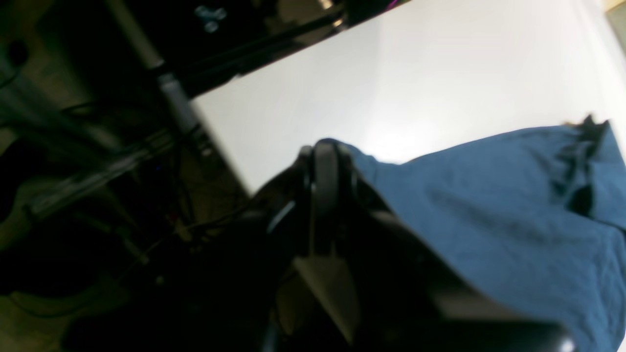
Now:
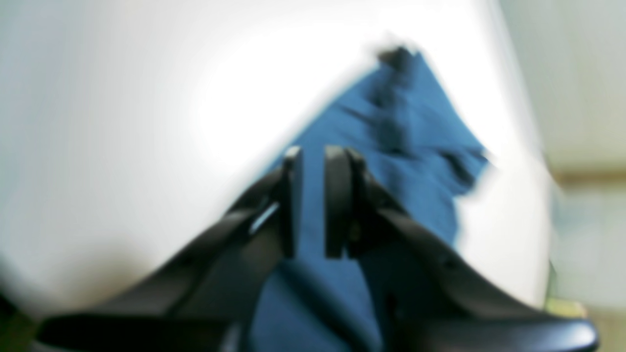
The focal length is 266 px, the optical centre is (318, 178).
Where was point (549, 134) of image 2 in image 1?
out of view
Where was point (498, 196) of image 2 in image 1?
out of view
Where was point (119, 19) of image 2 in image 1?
[388, 118]
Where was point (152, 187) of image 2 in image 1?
hidden
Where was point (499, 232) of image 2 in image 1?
out of view
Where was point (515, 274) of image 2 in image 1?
out of view
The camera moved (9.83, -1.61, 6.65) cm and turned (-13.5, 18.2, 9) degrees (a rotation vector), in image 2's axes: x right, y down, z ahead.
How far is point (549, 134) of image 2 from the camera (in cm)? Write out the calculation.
Match in image 1: out of view, so can't triangulate
Estimated depth ≈ 68.5 cm
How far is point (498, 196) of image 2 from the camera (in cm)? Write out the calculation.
Match in image 1: out of view, so can't triangulate
Estimated depth ≈ 47.3 cm
